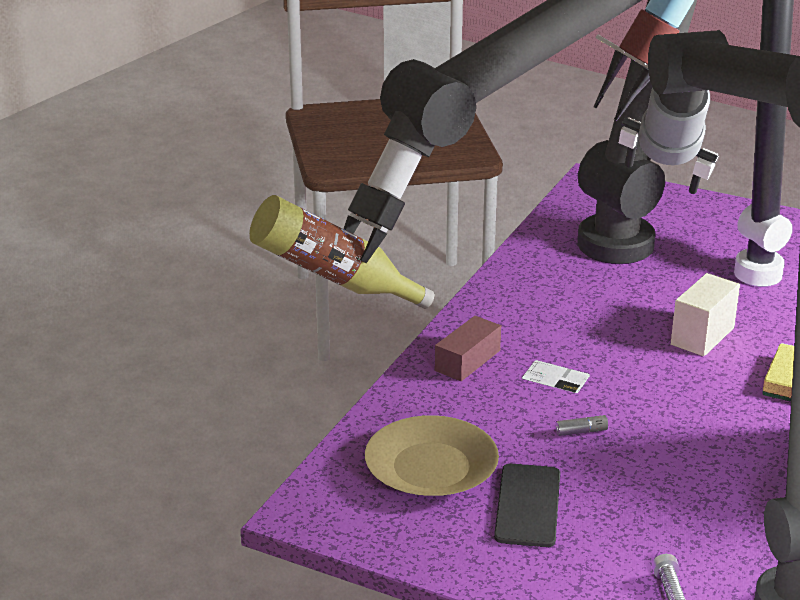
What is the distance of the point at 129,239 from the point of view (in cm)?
395.8

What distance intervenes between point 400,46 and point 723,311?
231.8 cm

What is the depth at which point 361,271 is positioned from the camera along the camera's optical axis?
2180mm

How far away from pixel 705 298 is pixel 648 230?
0.303m

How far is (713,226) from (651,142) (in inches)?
27.80

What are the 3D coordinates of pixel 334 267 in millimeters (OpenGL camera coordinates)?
(-94, 47, -2163)

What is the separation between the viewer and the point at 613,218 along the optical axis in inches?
97.41

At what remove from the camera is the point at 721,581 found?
182.1 cm

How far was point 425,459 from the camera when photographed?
2.023 metres

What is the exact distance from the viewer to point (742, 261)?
2.426 meters

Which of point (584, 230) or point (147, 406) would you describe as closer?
point (584, 230)

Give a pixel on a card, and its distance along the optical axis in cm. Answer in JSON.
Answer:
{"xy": [556, 376], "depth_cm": 220.1}

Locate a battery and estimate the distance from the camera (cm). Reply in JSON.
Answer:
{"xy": [581, 425], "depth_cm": 206.9}

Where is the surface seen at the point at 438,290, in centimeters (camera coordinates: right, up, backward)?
(9.5, 2.3, -373.2)

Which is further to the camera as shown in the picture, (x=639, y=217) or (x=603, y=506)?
(x=639, y=217)

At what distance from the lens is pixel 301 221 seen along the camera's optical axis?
6.972 ft

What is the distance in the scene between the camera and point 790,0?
85.80 inches

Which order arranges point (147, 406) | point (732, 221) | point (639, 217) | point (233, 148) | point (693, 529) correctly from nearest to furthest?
point (693, 529) → point (639, 217) → point (732, 221) → point (147, 406) → point (233, 148)

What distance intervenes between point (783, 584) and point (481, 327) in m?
0.659
